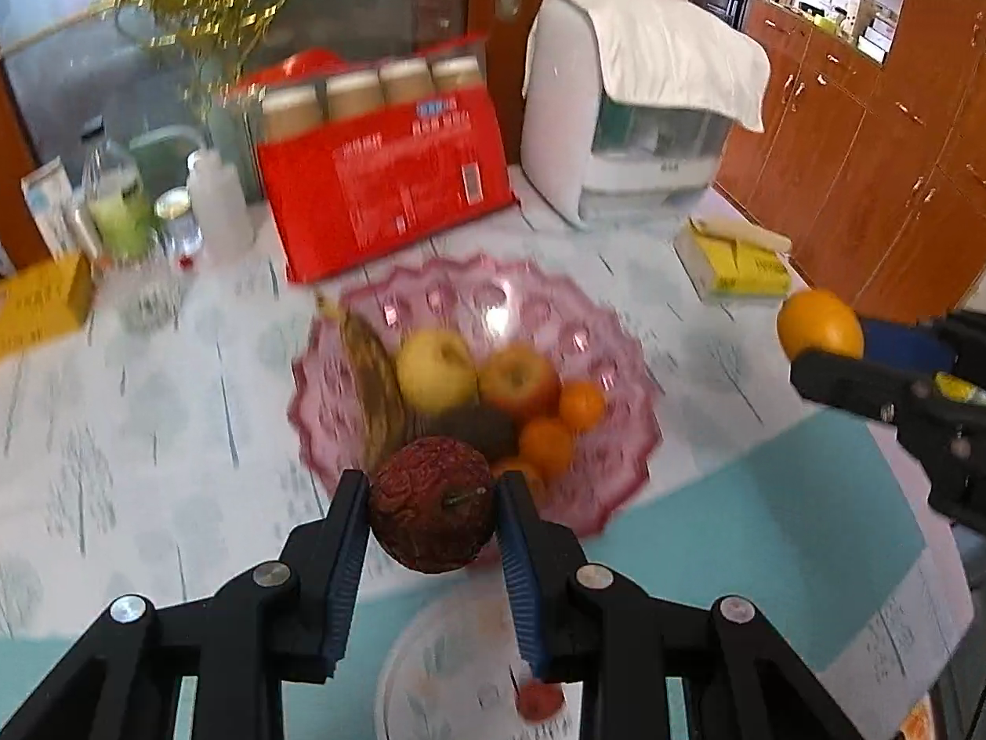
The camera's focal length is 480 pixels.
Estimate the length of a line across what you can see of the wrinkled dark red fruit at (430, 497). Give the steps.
Real span ≈ 3.4 cm
Endpoints: (427, 437), (436, 574)
Apparent span = √((436 − 427)² + (574 − 437)²) = 137 px
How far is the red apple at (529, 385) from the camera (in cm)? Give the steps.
Real span ≈ 6.4 cm
Endpoints: (484, 360), (555, 399)
Apparent span = √((555 − 484)² + (399 − 360)²) = 81 px
Distance from the camera = focal length × real span / apparent span = 480 × 6.4 / 81 = 37.9 cm
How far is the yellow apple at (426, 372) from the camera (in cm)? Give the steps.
Real span ≈ 6.2 cm
Endpoints: (398, 382), (472, 357)
Apparent span = √((472 − 398)² + (382 − 357)²) = 78 px
Distance from the camera = focal length × real span / apparent span = 480 × 6.2 / 78 = 38.2 cm
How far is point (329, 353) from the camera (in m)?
0.382
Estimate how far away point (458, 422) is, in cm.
34.4
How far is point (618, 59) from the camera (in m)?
0.370
